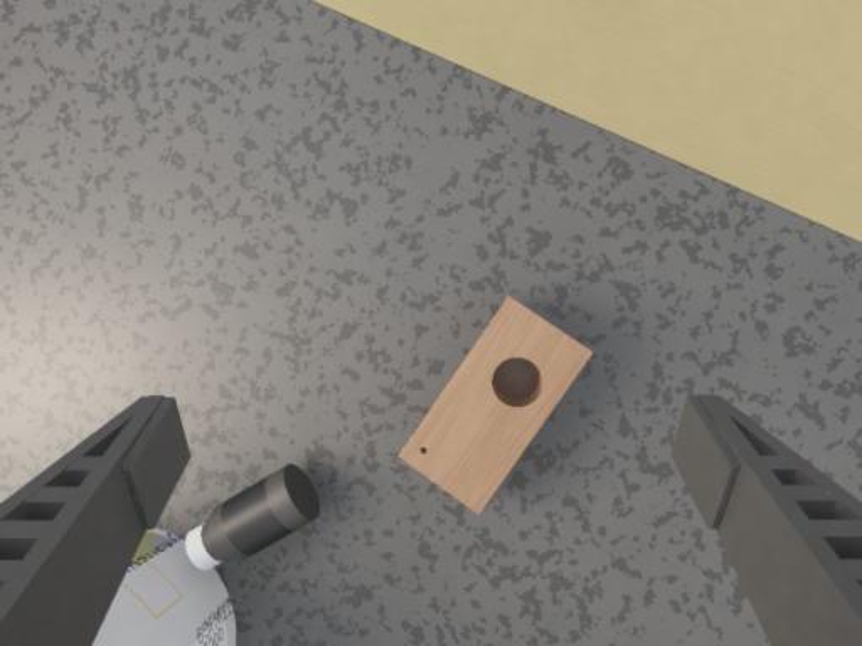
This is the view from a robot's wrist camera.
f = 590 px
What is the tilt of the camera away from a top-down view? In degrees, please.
8
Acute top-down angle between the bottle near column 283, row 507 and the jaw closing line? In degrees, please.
30
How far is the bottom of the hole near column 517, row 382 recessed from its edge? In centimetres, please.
3.9
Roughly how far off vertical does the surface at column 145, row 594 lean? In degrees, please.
0
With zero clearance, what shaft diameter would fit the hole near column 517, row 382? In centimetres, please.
3.1
